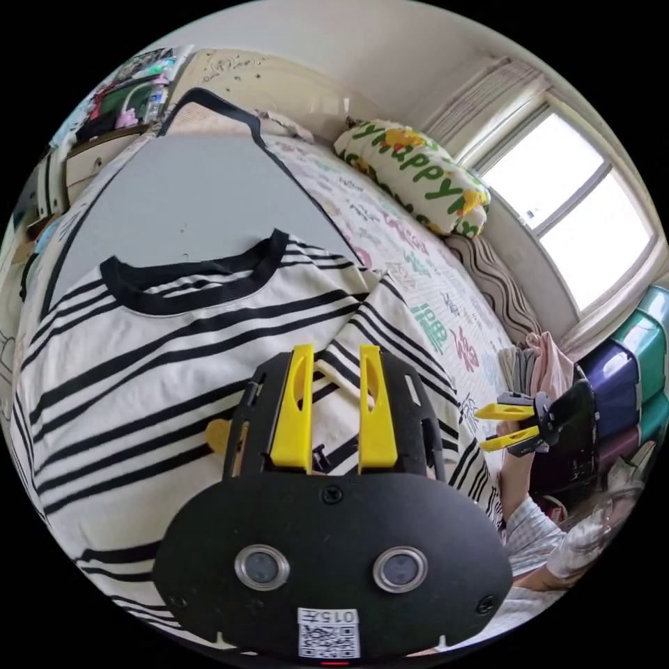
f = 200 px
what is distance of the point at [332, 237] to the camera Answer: Its depth is about 0.334m.
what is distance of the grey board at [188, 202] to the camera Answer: Its depth is about 0.206m.
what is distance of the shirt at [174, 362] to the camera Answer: Its depth is about 0.114m.
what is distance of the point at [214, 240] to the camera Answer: Its depth is about 0.199m.
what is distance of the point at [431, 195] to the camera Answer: Its depth is about 0.822m.
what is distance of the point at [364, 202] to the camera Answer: Its depth is about 0.599m.
